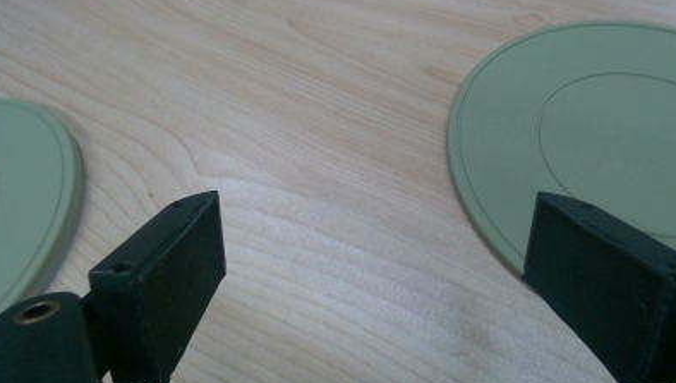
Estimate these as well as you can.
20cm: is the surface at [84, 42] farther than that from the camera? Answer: yes
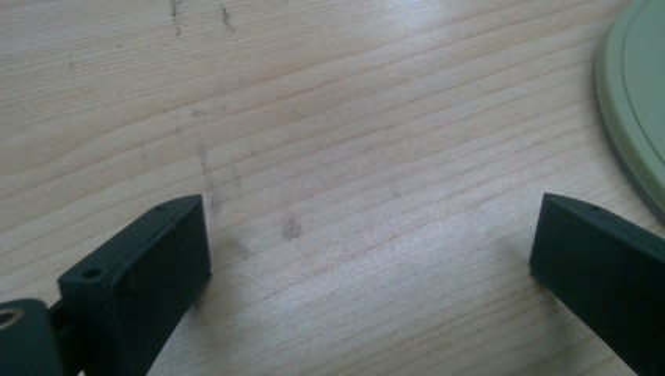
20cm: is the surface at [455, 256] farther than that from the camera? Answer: no
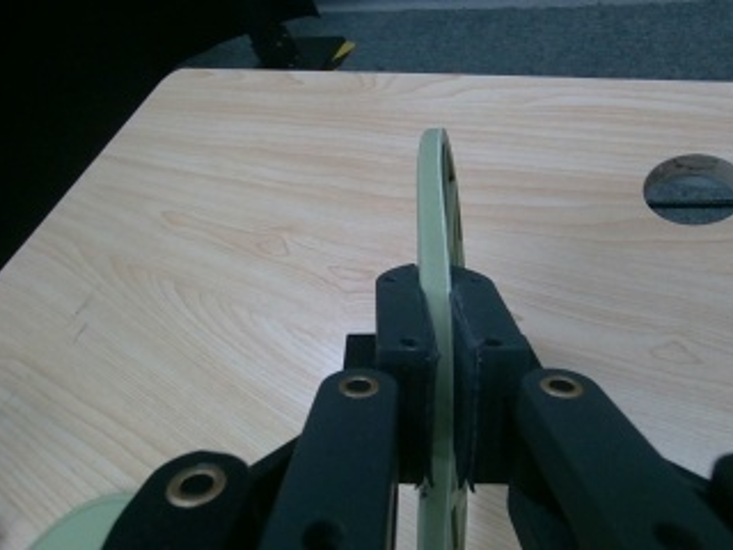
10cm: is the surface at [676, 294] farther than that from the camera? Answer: yes
